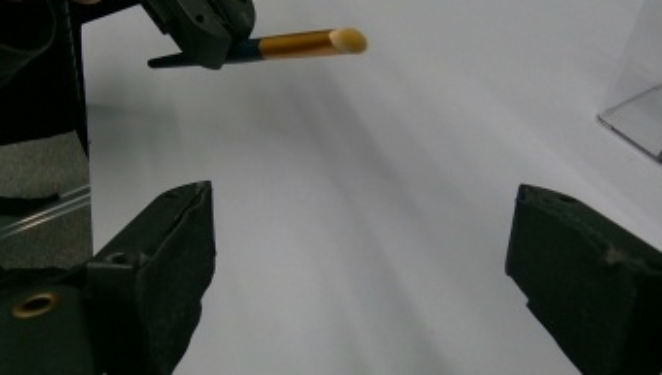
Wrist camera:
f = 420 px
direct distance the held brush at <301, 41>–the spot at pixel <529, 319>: 0.155 metres.
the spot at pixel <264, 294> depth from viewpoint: 0.219 metres.
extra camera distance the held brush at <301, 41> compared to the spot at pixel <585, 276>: 0.047 metres.
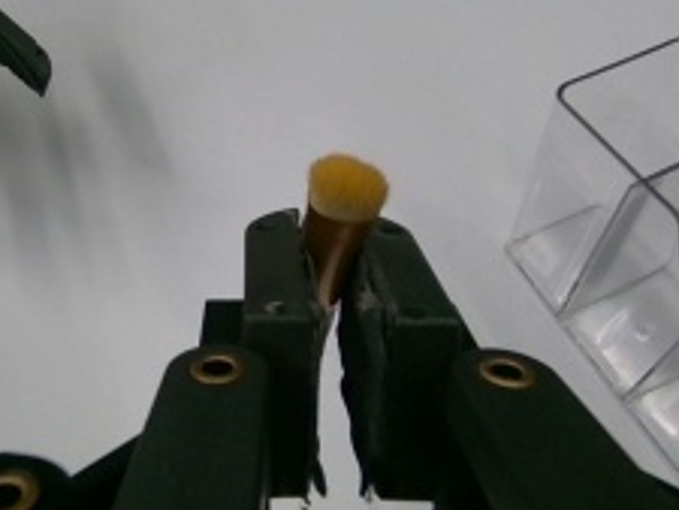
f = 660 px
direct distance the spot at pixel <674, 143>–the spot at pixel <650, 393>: 0.100 metres.
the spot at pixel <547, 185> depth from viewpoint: 0.269 metres.
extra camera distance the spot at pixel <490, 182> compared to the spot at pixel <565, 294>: 0.052 metres.
